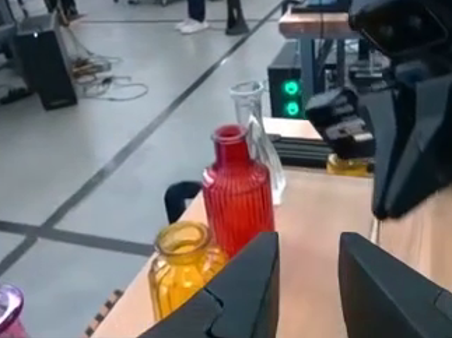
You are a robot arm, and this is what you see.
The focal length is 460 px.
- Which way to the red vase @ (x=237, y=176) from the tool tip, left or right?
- It's left for the red vase @ (x=237, y=176).
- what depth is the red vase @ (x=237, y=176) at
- Looks like 36.9 centimetres.
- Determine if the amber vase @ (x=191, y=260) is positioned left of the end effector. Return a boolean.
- true
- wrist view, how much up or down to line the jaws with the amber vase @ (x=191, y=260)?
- Nudge it 8.9 centimetres down.
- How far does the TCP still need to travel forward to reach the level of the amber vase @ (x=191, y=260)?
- Roughly 14.7 centimetres ahead of the tips.
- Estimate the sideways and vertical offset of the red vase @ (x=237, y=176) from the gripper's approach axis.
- It's 4.0 centimetres left and 7.2 centimetres down.
